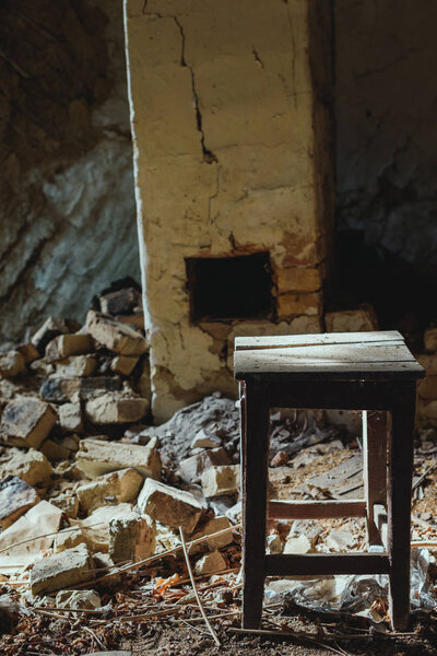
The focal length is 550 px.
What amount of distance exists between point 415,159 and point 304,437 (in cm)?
358

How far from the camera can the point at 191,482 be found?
3082 millimetres

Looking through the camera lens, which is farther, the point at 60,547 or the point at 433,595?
the point at 60,547

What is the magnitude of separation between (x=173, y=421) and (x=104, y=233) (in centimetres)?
343

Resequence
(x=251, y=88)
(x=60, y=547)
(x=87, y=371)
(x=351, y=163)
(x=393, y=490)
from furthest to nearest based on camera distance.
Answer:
(x=351, y=163)
(x=87, y=371)
(x=251, y=88)
(x=60, y=547)
(x=393, y=490)

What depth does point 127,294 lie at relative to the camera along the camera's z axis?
484cm

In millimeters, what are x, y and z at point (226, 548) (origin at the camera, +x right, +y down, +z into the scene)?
(36, 962, 2393)

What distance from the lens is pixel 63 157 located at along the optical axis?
6.43 meters

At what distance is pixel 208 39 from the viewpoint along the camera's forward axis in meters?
3.42

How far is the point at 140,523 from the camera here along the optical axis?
2.28 meters

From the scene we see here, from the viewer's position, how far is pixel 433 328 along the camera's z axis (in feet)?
11.5

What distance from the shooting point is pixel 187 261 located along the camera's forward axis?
12.2 ft

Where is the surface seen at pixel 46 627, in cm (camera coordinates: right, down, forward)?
(-61, 105, 193)

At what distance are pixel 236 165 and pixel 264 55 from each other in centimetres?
67

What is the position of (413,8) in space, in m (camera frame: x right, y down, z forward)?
(1.92, -3.15, 5.40)

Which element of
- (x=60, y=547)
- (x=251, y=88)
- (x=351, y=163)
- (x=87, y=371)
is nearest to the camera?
(x=60, y=547)

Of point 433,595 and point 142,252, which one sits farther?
point 142,252

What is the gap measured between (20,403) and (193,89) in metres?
2.37

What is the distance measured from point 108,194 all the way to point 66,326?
2.43 m

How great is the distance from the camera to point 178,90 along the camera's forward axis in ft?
11.5

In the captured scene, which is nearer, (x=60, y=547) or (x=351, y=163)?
(x=60, y=547)

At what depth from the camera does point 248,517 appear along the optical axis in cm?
176

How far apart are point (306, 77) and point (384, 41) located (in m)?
2.90
